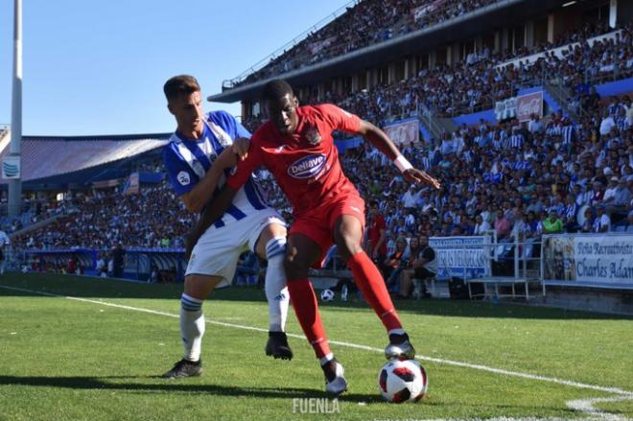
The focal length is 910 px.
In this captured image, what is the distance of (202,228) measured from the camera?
632cm

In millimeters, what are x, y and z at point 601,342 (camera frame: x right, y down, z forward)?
(2825, 1311, 8977)

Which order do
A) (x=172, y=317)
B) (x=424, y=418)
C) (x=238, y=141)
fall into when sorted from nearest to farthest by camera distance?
(x=424, y=418), (x=238, y=141), (x=172, y=317)

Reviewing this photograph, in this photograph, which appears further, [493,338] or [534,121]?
[534,121]

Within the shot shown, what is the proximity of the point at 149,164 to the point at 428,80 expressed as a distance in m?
38.3

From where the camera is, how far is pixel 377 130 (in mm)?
6211

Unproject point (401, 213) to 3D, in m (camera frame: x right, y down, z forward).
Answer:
(2.35, 0.08, 25.06)

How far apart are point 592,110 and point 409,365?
65.3ft

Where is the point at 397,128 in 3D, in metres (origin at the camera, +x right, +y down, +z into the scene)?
(3.02, -3.07, 33.78)

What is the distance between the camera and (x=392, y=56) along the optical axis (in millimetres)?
46750

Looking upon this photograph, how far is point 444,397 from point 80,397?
6.96 feet

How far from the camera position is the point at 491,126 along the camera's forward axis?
27.0 m

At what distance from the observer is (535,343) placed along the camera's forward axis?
877cm

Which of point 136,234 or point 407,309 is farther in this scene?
point 136,234

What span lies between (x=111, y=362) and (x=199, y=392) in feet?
6.00

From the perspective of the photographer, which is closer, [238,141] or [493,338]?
[238,141]

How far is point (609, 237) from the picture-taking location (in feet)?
49.9

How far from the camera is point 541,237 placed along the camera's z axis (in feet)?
56.7

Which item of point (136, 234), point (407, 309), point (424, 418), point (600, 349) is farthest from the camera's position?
point (136, 234)

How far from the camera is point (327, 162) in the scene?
5.88m

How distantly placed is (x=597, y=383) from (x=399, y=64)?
4264 centimetres

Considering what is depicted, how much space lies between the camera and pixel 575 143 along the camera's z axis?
21.6m

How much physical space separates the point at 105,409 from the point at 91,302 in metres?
11.4
